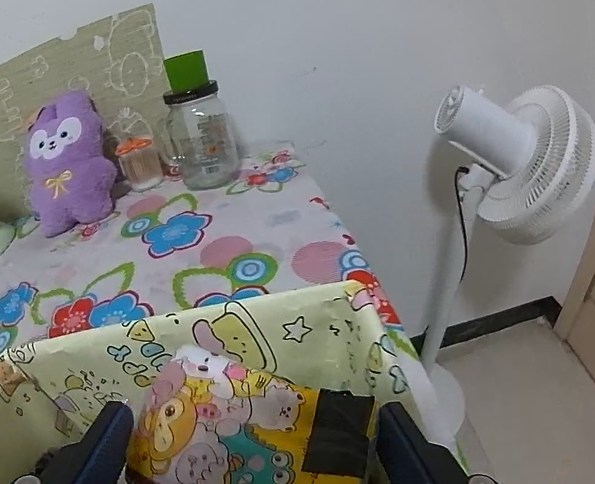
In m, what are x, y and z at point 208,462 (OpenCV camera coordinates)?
(-0.023, 0.059, 0.088)

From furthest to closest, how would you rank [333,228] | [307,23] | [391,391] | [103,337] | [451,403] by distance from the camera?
[451,403], [307,23], [333,228], [103,337], [391,391]

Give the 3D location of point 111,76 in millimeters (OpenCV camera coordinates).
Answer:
(-283, -279, 517)

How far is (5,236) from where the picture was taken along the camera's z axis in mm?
496

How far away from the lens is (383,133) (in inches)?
26.70

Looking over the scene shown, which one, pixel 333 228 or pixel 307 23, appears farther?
pixel 307 23

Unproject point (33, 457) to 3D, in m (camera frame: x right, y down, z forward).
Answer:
(-0.138, 0.109, 0.139)

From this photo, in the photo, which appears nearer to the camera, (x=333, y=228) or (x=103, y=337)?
(x=103, y=337)

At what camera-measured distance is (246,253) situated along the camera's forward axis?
1.225 ft

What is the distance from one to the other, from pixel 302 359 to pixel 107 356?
0.098m

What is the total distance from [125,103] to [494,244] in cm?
91.5

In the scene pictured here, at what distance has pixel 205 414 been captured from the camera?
101 mm

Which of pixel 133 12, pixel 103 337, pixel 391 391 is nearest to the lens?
pixel 391 391

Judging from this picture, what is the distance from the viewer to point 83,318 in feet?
1.045

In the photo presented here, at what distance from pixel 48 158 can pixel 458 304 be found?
1052mm

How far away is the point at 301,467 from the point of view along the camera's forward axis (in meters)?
0.088

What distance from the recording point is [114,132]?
22.25 inches

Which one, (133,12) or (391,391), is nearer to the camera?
(391,391)

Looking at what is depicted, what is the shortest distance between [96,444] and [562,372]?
1.342 m

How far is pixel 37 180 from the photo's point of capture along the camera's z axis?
45.6 centimetres

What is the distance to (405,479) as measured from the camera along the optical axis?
80 mm

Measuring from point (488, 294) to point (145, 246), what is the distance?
3.257 feet

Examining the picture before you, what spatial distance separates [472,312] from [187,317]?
3.592ft
